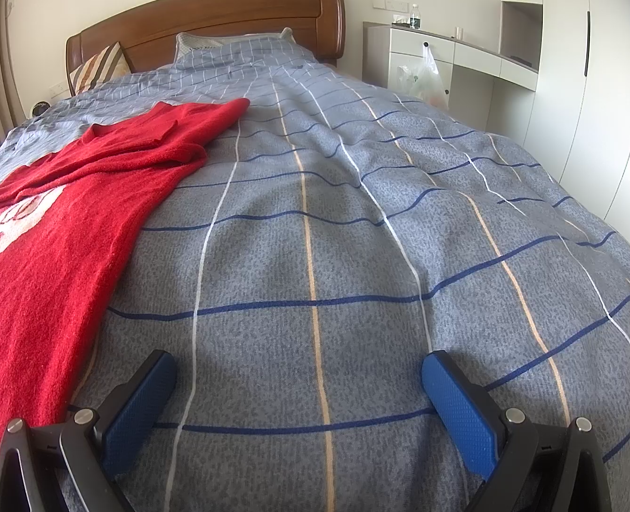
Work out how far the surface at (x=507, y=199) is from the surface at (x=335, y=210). roughly 11.5 centimetres
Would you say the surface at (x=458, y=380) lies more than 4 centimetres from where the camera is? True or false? True
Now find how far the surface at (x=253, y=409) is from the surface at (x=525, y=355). roughly 10.0 centimetres
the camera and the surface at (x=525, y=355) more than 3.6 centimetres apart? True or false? True
